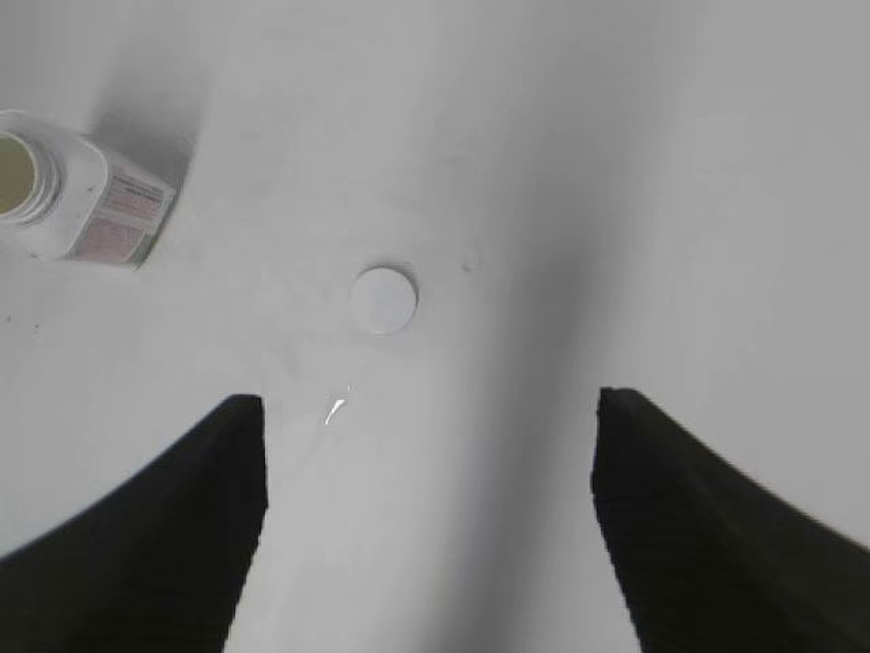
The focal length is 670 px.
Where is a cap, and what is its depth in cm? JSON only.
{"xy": [386, 299], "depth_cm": 39.0}
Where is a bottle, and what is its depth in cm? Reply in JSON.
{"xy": [82, 196], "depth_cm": 29.4}
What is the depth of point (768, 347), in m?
0.39
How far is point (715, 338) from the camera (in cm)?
39.3
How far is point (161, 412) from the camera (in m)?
0.39
